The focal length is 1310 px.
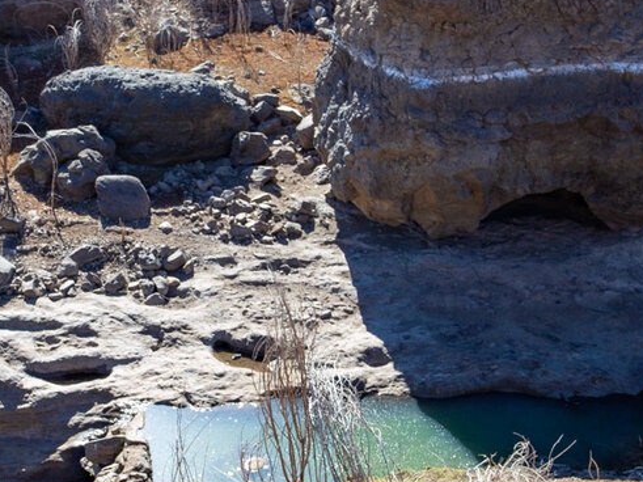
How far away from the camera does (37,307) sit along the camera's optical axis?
5617mm

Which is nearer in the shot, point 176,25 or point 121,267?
point 121,267

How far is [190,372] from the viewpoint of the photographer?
5.34 metres

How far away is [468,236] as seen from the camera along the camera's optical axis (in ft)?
20.4

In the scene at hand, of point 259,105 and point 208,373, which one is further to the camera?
point 259,105

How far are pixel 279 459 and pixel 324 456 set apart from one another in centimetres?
23

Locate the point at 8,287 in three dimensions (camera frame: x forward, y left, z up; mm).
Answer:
(5685, 1374, -204)

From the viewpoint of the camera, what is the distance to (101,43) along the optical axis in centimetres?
787

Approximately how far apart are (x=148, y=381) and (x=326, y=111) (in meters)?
1.77

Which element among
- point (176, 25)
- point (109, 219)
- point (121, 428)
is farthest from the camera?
point (176, 25)

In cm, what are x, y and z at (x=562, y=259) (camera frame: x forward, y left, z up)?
(610, -109, -8)

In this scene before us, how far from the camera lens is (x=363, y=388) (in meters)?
5.35

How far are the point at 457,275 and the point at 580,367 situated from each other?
0.74 meters

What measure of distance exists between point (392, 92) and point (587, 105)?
0.85 meters

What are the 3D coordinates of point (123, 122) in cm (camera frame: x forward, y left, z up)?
(671, 102, 61)

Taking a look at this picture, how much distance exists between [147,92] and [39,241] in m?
1.09

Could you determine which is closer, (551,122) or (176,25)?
(551,122)

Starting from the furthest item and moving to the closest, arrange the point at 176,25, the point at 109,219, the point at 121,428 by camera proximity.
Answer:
1. the point at 176,25
2. the point at 109,219
3. the point at 121,428

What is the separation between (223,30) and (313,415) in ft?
14.2

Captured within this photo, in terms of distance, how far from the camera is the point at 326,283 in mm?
5899

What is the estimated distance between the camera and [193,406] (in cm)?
518

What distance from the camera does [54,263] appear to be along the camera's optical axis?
5924mm

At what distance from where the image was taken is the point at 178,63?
7.81 meters
